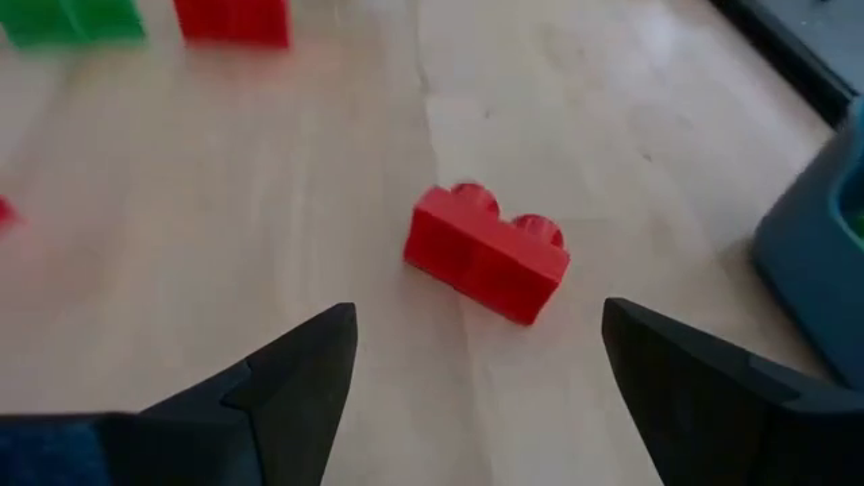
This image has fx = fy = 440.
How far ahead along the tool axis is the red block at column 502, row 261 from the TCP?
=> Close to 6.2 centimetres.
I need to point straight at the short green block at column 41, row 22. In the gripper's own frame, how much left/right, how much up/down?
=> Move 22.8 centimetres left and 8.6 centimetres up.
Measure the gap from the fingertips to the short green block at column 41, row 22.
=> The gap is 29.8 centimetres.
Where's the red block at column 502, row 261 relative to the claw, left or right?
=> Right for the red block at column 502, row 261.
